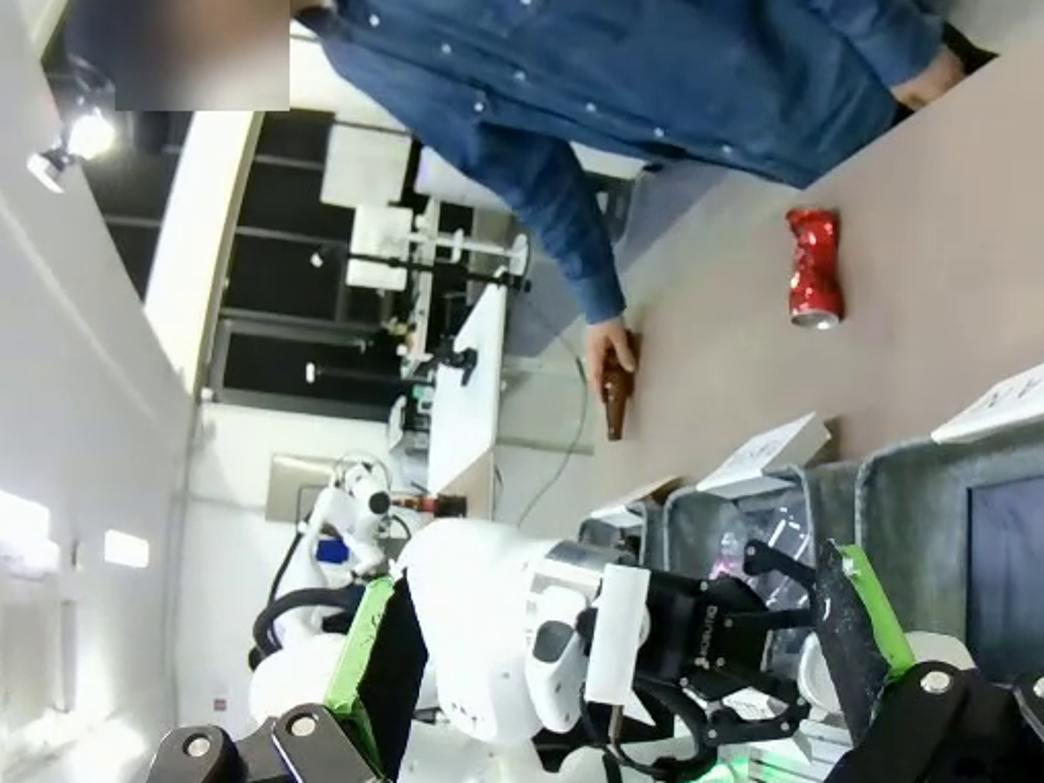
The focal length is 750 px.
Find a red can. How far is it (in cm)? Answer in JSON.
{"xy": [812, 268], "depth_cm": 75.3}
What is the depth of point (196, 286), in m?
5.695
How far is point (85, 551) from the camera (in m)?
3.056
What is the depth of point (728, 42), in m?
0.720
